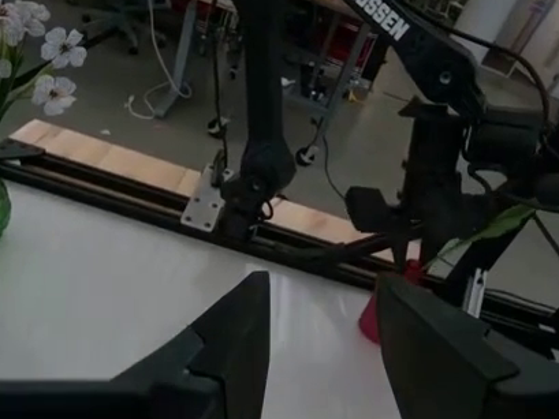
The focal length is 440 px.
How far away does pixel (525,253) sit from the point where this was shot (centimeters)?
It's roughly 293.3 centimeters from the lens.
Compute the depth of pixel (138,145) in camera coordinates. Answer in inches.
It's about 96.8 inches away.
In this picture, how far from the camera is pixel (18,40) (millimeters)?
About 396 millimeters.
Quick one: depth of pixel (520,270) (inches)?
Looks like 107.3 inches.
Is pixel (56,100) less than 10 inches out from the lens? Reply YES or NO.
NO
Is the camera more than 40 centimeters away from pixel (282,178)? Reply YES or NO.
YES
